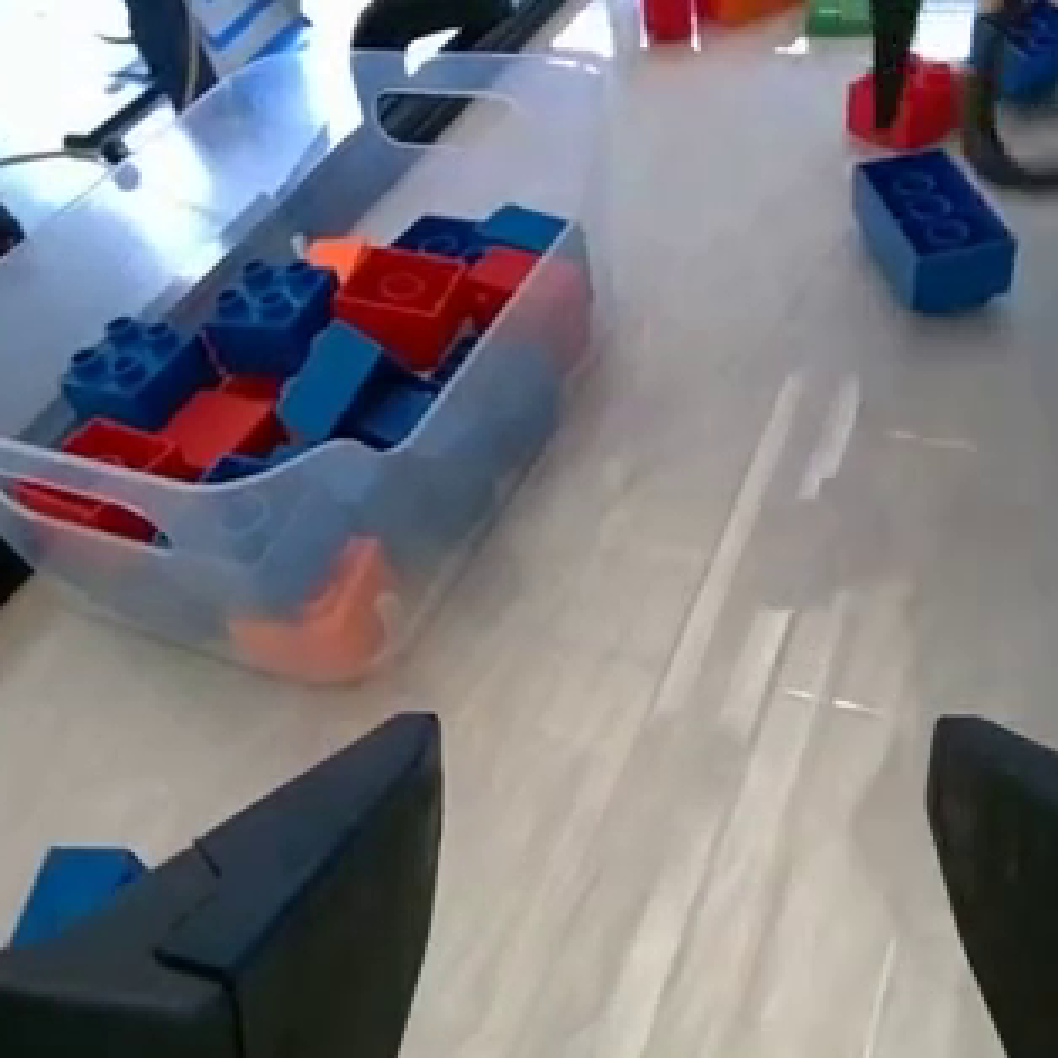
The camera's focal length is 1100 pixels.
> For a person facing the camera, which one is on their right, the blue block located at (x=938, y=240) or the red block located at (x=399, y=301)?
the red block
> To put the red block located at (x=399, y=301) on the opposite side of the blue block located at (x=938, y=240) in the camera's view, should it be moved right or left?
right
